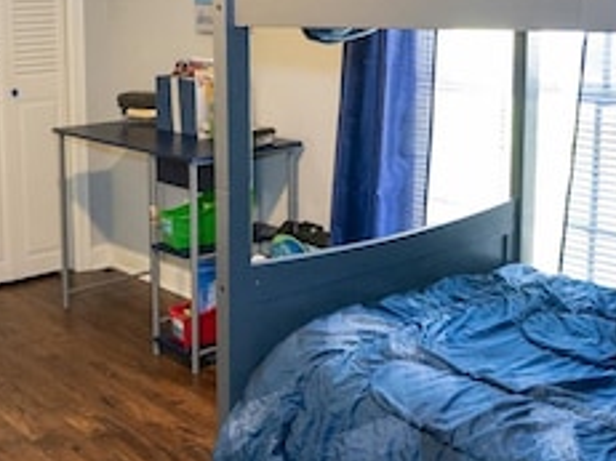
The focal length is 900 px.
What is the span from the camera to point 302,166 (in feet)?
11.4

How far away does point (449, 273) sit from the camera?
2.52 m

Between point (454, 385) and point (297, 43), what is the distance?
6.01 feet

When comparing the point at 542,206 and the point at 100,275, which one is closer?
the point at 542,206

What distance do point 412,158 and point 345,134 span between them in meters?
0.23

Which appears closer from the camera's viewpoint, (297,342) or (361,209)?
(297,342)

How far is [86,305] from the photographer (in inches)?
156

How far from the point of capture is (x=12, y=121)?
399cm

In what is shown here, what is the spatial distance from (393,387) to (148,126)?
227 centimetres

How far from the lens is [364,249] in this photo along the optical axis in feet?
7.34

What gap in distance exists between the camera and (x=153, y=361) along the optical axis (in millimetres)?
3405

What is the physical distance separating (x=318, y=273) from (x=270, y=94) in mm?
1536

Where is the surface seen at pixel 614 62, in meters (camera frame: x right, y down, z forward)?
(0.76, -0.44, 2.46)

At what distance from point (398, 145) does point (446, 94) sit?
226 mm

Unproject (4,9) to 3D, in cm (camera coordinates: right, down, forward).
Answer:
(-137, -100, 384)

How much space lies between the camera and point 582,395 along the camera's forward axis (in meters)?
1.88

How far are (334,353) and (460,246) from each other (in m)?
0.71

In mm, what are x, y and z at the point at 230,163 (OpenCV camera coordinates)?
(-168, -144, 1929)

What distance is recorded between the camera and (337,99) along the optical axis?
327cm

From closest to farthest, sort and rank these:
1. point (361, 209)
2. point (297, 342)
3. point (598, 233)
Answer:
point (297, 342) < point (598, 233) < point (361, 209)

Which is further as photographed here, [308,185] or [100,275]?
[100,275]

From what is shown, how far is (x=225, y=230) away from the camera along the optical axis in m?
1.96

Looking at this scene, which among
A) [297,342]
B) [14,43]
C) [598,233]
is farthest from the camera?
[14,43]
